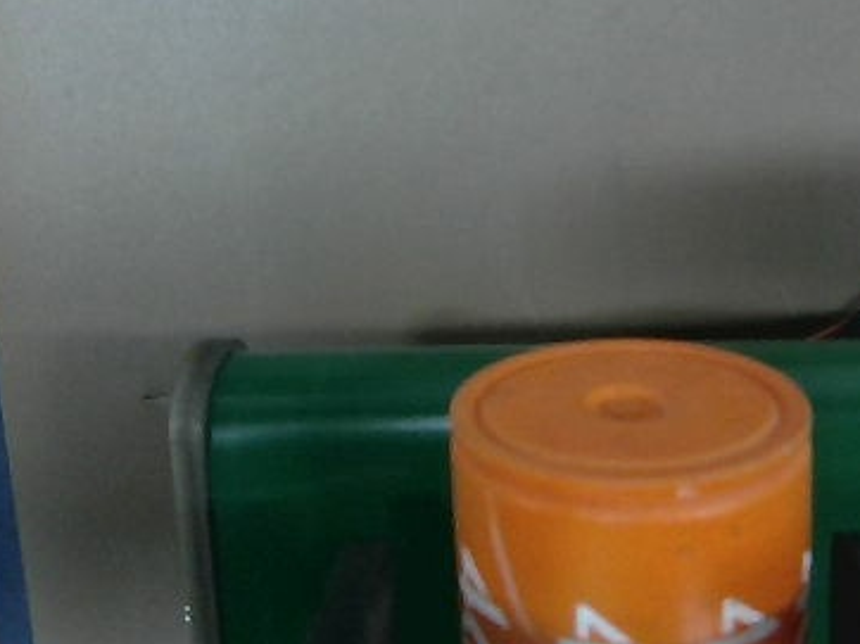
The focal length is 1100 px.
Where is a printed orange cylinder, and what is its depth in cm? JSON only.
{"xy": [628, 474], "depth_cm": 12.6}
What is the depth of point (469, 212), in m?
0.24
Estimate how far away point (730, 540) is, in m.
0.13
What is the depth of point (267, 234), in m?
0.24
